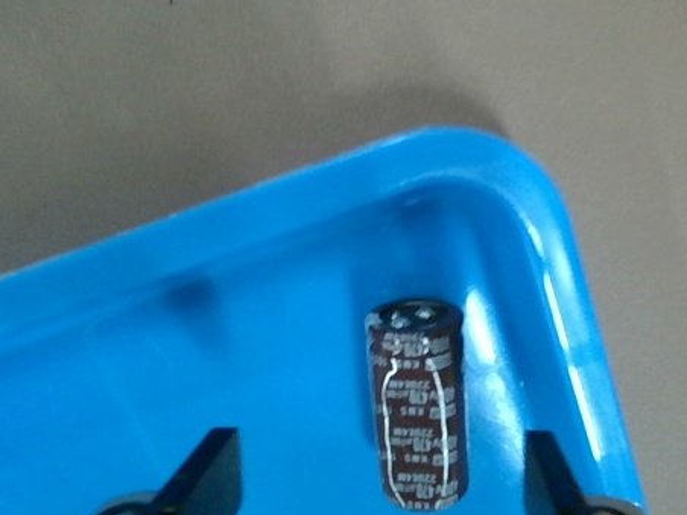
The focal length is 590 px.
end effector lateral offset to the dark capacitor: 1 cm right.
gripper advance to level with the dark capacitor: 1 cm.
